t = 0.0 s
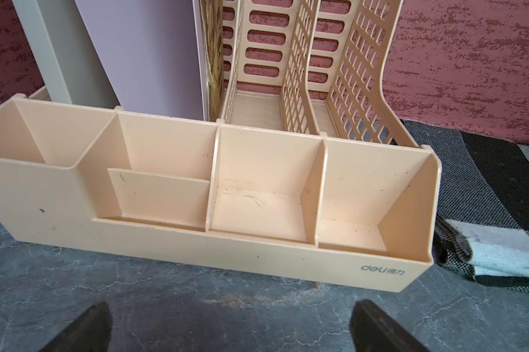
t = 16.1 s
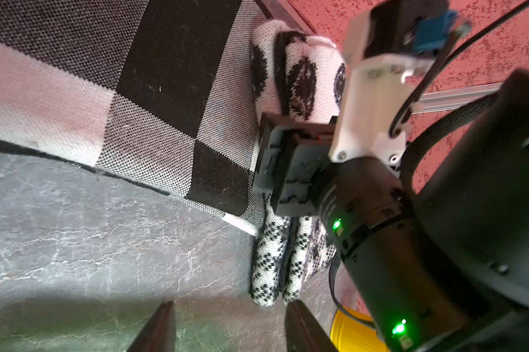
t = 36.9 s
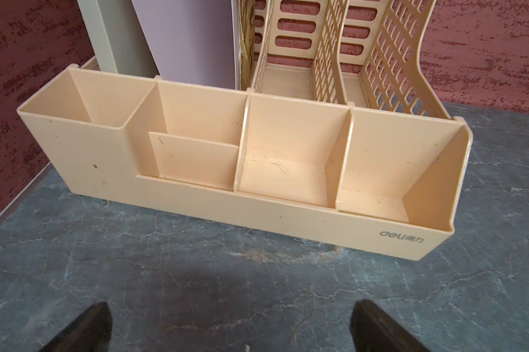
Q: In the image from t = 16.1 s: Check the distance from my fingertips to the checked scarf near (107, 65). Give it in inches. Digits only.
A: 6.7
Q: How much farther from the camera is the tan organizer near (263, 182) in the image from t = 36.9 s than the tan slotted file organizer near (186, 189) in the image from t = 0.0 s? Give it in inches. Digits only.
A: 1.4
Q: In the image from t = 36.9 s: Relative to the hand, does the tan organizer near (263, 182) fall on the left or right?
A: right
